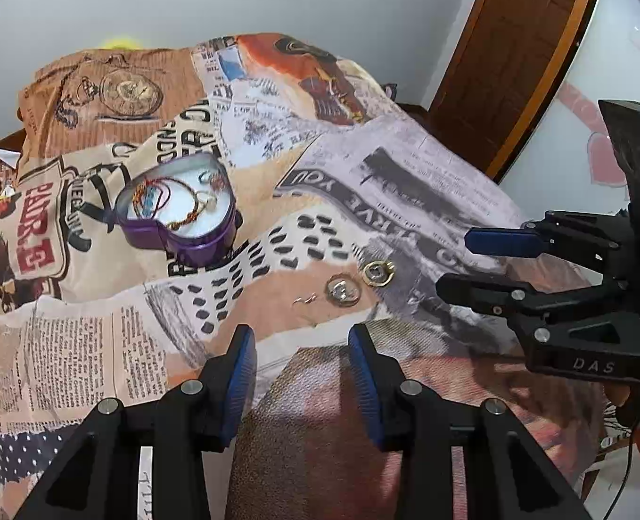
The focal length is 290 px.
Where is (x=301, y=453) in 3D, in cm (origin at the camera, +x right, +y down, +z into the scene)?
(-0.7, 8.3, 10.4)

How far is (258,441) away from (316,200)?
0.536 ft

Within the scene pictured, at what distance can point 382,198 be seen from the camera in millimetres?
239

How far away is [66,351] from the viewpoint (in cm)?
12.7

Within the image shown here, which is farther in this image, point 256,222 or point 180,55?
point 180,55

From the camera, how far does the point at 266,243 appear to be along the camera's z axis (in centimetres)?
19.1

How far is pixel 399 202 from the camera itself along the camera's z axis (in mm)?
244

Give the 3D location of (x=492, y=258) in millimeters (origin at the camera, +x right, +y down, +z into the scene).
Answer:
(143, -2, 210)

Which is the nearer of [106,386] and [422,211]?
[106,386]

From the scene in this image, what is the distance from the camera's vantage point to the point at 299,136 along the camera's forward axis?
0.943 ft

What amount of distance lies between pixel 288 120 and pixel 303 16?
1.236 m

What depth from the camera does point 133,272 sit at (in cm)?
18.8

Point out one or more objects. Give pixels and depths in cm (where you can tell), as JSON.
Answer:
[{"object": "wooden door", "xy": [514, 51]}, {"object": "thin small earring", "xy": [304, 301], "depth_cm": 15.8}, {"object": "bed", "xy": [420, 183], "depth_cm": 29.3}, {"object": "silver ring", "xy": [342, 292]}, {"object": "purple heart-shaped jewelry box", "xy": [182, 213], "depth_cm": 19.9}, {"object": "gold ring", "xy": [378, 272]}]

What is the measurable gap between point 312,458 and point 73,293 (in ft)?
0.672

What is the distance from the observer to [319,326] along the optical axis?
0.147 metres

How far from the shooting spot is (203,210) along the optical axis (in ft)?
0.666

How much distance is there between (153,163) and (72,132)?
0.239 metres
